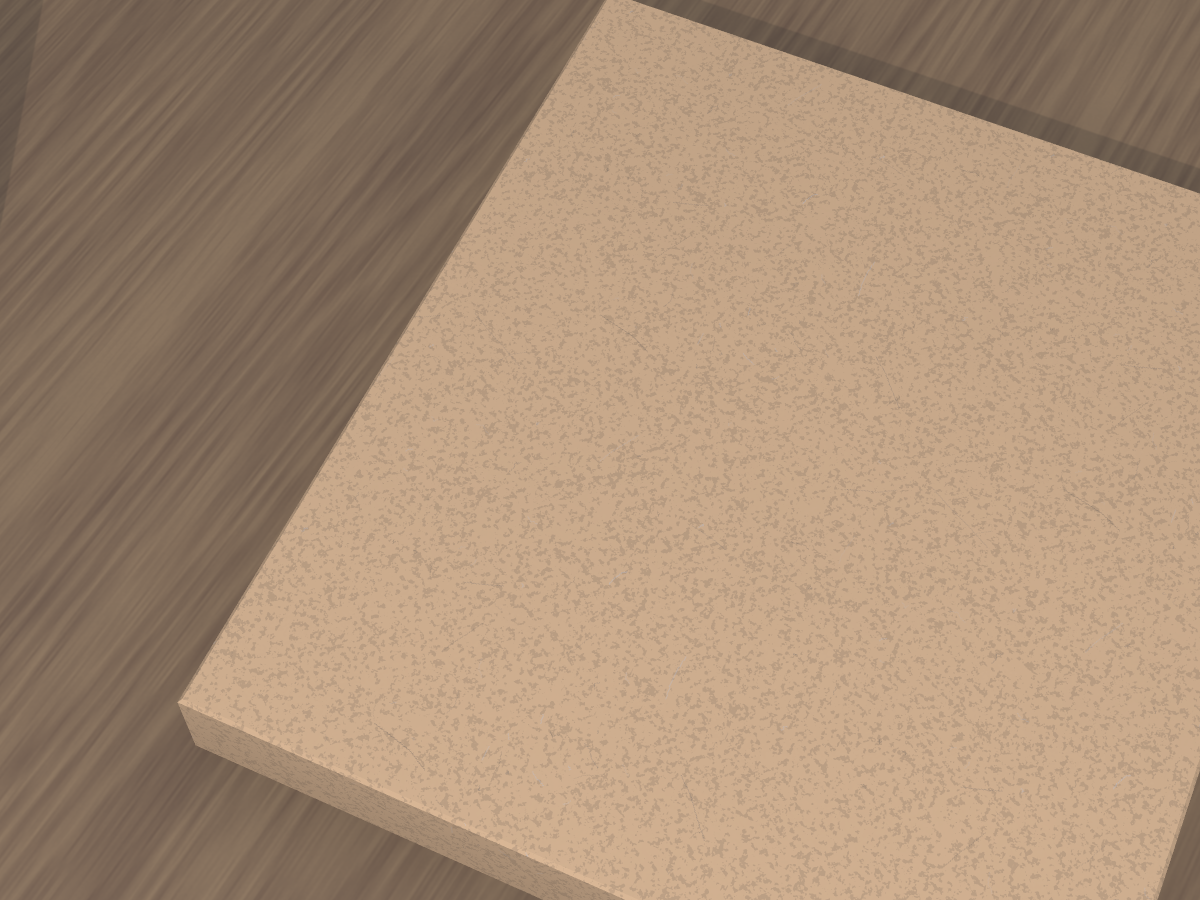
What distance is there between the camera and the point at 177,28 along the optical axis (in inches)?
20.92

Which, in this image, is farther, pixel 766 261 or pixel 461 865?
pixel 766 261

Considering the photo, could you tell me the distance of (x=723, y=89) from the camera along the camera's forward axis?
0.491m

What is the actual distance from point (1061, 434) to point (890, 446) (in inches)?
1.45

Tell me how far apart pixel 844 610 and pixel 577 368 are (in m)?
0.080

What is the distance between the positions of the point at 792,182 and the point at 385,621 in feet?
0.466

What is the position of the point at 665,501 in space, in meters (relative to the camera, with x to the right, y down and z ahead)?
(0.014, 0.011, 0.433)

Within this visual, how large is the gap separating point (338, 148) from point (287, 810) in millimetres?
172

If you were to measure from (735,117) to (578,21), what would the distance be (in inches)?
2.66

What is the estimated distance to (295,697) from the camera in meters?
0.411

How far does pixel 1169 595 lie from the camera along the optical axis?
0.422 m

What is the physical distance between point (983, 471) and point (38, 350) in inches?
8.54

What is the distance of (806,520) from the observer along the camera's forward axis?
1.415 ft

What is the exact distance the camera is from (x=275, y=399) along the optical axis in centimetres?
47.4

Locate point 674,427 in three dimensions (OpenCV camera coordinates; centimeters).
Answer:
(1.6, -0.5, 44.3)

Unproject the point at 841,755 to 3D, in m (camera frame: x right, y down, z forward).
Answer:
(0.047, 0.059, 0.404)

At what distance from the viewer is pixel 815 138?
48.3 cm

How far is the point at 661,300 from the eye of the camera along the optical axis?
460 mm

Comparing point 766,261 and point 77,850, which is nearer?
point 77,850

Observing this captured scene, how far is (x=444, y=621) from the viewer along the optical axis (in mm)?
419

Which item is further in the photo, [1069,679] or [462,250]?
[462,250]
